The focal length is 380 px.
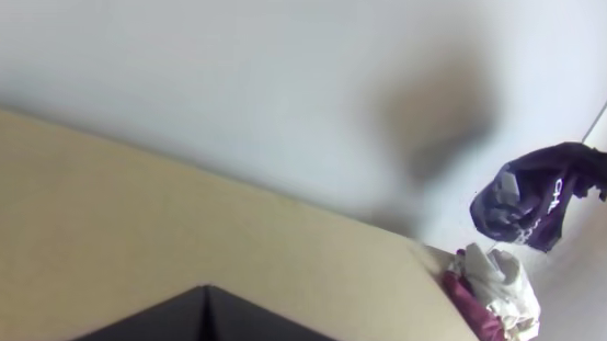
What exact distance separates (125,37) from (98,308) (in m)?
0.391

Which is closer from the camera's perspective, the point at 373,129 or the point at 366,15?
the point at 366,15

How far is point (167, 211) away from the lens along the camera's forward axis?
42.2cm

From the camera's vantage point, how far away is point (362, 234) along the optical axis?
0.668 m

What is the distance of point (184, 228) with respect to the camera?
0.419 m

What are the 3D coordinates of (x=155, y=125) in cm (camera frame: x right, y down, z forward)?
(-24.3, -7.7, 58.9)

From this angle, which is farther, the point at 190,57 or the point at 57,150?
the point at 190,57

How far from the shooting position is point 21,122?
380 millimetres

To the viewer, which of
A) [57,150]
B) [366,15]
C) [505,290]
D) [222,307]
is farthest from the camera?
[505,290]

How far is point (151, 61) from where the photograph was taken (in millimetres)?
522

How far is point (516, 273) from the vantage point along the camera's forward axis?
2.359ft

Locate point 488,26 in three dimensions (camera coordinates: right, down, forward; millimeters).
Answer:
(383, -281, 652)

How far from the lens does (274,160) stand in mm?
710

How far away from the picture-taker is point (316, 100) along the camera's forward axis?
0.654 m

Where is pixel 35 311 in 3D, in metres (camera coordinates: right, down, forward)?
(-0.211, 0.115, 0.233)

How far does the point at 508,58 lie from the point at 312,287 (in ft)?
2.108

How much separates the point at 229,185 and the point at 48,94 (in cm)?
32.7

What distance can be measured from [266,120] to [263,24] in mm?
172

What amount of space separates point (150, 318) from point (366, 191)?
790mm

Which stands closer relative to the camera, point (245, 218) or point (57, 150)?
point (57, 150)

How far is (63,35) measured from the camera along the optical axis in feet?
1.462

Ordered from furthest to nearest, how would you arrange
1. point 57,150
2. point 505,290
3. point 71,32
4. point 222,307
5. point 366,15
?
point 505,290
point 366,15
point 71,32
point 57,150
point 222,307

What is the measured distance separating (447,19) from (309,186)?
433 millimetres
